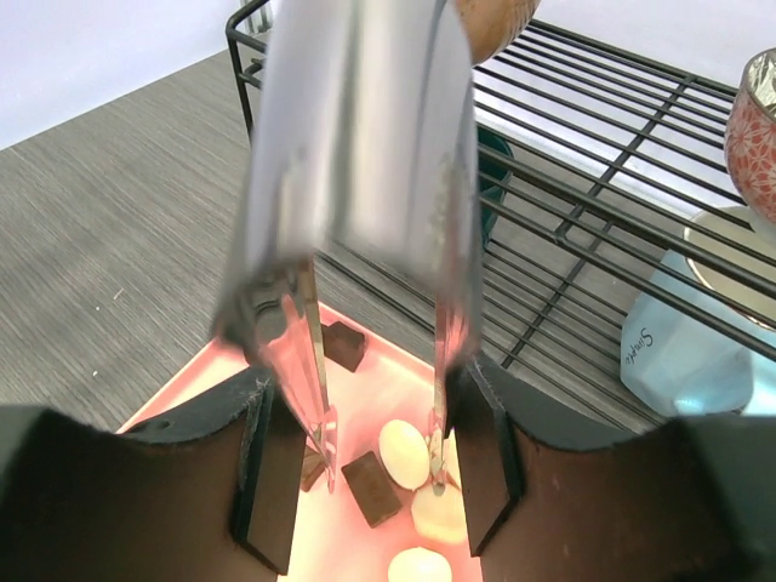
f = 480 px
the chocolate seen at 367,479 forward offset from the gripper tips along the approach axis:
0.7 cm
the pink tray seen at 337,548 depth estimate:
25.4 cm
the pink tray left/right of gripper:
Left
lateral move to align with the chocolate seen at 367,479:
1.0 cm to the left
